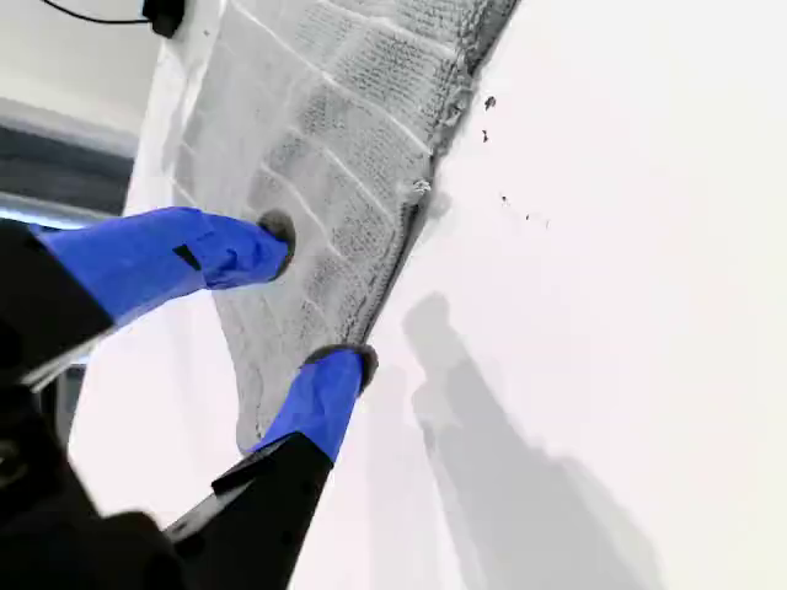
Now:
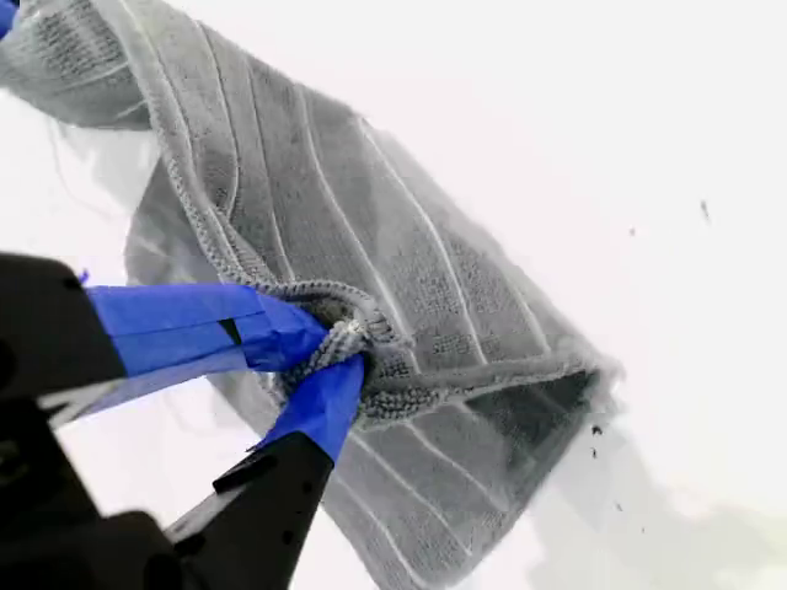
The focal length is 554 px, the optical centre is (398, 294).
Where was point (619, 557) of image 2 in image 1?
[517, 258]
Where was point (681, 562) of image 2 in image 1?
[593, 228]
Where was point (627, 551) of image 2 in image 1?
[527, 244]
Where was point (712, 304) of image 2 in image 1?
out of view
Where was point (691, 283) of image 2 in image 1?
out of view
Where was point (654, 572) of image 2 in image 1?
[558, 260]
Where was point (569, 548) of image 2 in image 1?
[464, 272]
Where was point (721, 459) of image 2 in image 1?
[644, 42]
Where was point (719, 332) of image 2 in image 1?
out of view
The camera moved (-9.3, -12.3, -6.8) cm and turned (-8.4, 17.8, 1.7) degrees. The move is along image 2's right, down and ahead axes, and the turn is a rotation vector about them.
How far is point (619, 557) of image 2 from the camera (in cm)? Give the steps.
Match in image 1: (517, 258)
Lens distortion: small
Without the rotation = (517, 258) rotated by (8.4, -17.8, -1.7) degrees = (341, 175)
Parallax in y = 175 - 557 = -382 px
Pixels from centre = 175 - 294 = -119 px
Depth = (focal length · move down - pixels from centre · move ahead) / parallax = (554 · (-12.3) - (-119) · (-6.8)) / (-382) = (-6814.2 - 809.2) / (-382) = -7623.4 / (-382) = 20.0 cm
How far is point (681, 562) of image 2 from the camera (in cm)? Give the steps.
Match in image 1: (593, 228)
Lens distortion: small
Without the rotation = (593, 228) rotated by (8.4, -17.8, -1.7) degrees = (413, 146)
Parallax in y = 146 - 562 = -416 px
Pixels from centre = 146 - 294 = -148 px
Depth = (focal length · move down - pixels from centre · move ahead) / parallax = (554 · (-12.3) - (-148) · (-6.8)) / (-416) = (-6814.2 - 1006.4) / (-416) = -7820.6 / (-416) = 18.8 cm
